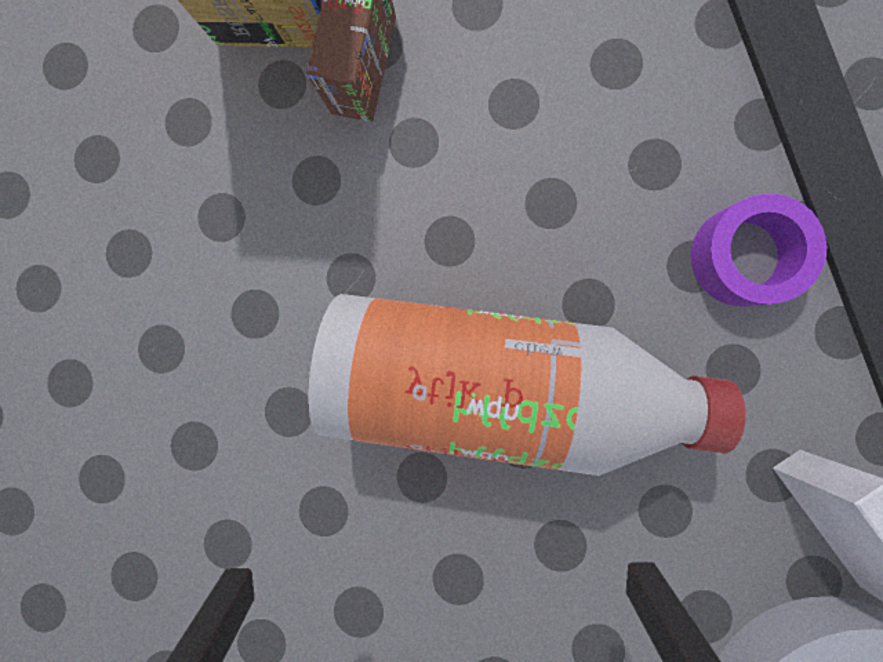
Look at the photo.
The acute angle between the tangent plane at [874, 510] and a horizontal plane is 1 deg.
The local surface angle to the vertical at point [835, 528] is 0 deg.
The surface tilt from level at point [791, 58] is 0 deg.
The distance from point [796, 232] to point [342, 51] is 21.2cm.
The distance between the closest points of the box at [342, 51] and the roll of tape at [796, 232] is 16.7cm.
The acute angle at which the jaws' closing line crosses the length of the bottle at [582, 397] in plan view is 8 deg.
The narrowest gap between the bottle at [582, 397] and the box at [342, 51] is 8.9cm.
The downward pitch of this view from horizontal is 86 deg.
